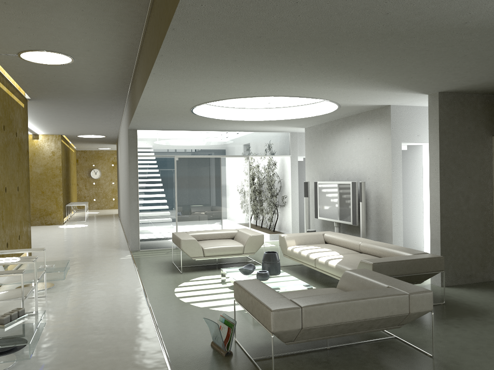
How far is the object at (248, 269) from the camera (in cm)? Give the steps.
Endpoints: (241, 273), (255, 265)
Physical span ≈ 21.9 cm
Span in pixels = √((255 - 241)² + (273 - 265)²) = 16 px
Focal length ≈ 430 px
Distance from the camera = focal length · physical span / span in pixels = 430 · 21.9 / 16 = 588.6 cm
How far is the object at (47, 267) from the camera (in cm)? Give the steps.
Endpoints: (38, 268), (54, 267)
Physical span ≈ 23.3 cm
Span in pixels = √((54 - 38)² + (268 - 267)²) = 16 px
Distance from the camera = focal length · physical span / span in pixels = 430 · 23.3 / 16 = 626.2 cm
